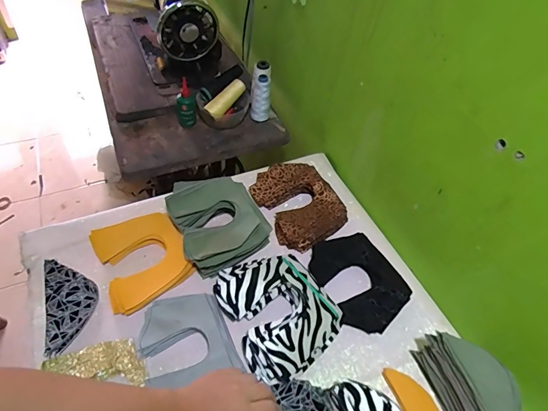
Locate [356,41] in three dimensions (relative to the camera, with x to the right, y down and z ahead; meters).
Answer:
(0.143, -0.284, 0.646)

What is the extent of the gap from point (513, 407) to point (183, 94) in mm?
746

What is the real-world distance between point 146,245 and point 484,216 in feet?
1.692

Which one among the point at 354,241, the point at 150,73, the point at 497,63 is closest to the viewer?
the point at 497,63

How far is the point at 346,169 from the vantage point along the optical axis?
0.773m

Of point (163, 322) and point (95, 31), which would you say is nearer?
point (163, 322)

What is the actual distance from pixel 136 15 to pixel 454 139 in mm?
1003

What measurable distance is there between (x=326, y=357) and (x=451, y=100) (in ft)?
1.306

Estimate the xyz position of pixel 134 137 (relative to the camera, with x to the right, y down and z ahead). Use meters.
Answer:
(-0.315, -0.153, 0.813)

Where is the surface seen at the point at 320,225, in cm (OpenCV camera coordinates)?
(8.2, 3.4, 69.3)

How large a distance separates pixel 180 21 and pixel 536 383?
0.842m

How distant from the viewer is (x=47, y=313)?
1.797ft

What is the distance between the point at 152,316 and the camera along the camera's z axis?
558 millimetres

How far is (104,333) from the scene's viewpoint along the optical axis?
56.9cm

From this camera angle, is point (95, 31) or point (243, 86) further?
point (95, 31)

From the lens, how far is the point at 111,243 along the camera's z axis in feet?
2.051

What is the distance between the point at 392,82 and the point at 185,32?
471mm

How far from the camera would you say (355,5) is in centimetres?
60.9

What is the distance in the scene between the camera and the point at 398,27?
0.551 meters

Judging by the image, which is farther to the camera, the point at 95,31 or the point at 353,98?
the point at 95,31

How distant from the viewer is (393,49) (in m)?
0.573

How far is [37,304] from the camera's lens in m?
0.569

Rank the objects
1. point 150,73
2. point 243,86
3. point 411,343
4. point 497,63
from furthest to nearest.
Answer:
1. point 150,73
2. point 243,86
3. point 411,343
4. point 497,63
